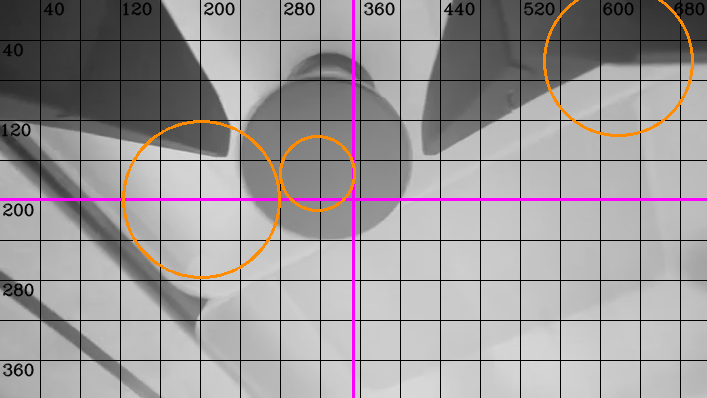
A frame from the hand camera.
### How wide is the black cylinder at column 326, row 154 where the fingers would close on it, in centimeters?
4.5 centimetres

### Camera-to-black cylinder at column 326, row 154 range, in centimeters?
9.5 centimetres

